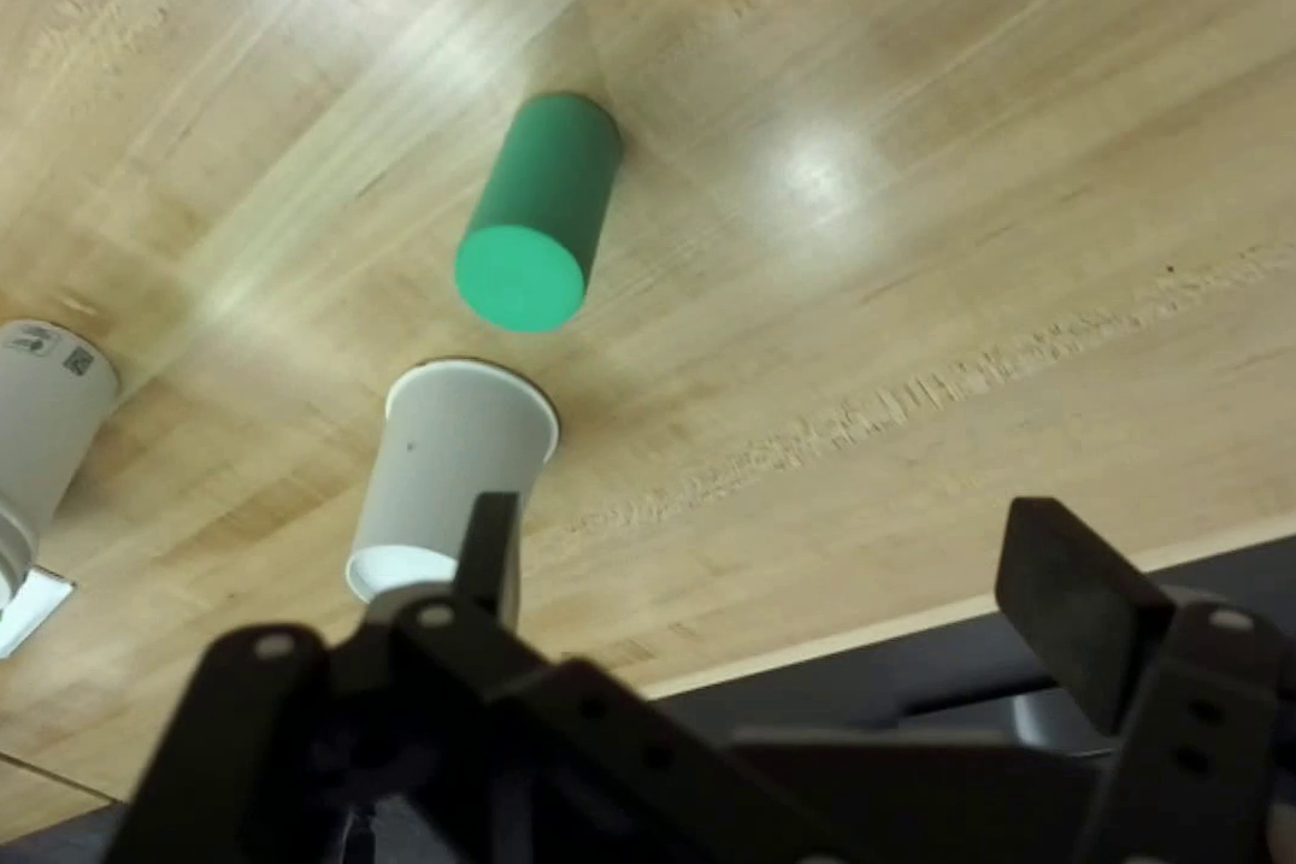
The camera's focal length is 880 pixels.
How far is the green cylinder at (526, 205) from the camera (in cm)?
24.8
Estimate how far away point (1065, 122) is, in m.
0.270
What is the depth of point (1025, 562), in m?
0.152
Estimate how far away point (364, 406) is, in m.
0.413
